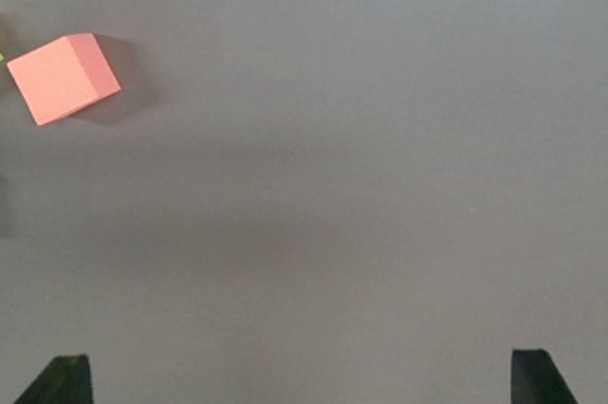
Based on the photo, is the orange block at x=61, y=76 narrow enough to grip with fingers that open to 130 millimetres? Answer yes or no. Yes
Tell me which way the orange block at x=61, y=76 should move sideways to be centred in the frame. Right
